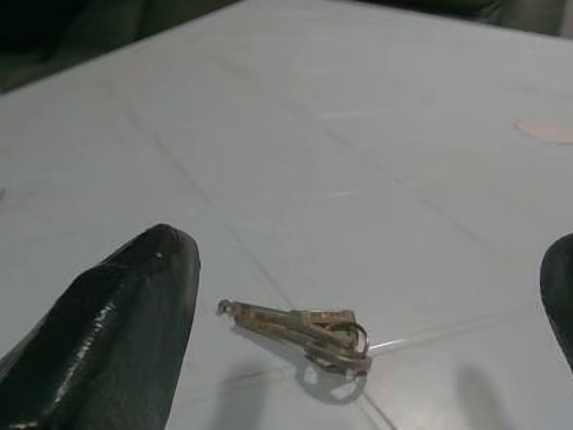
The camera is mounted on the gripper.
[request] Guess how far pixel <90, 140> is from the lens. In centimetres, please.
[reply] Close to 37 centimetres.
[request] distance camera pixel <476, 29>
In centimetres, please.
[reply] That's 82 centimetres.
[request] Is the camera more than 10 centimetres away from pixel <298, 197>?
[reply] Yes
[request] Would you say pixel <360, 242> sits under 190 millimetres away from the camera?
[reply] No
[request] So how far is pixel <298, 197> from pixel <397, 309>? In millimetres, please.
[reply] Around 106 millimetres.
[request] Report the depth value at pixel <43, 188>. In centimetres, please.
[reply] 32 centimetres.
